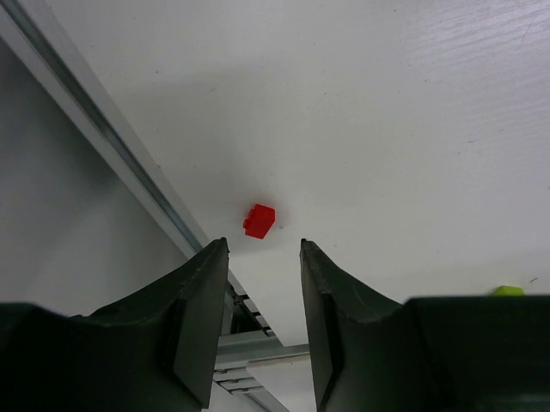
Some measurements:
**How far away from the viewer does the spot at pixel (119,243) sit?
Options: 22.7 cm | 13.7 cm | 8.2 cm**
22.7 cm

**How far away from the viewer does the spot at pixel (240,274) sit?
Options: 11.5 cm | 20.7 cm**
20.7 cm

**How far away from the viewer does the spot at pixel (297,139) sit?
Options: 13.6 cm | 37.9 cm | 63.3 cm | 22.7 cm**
13.6 cm

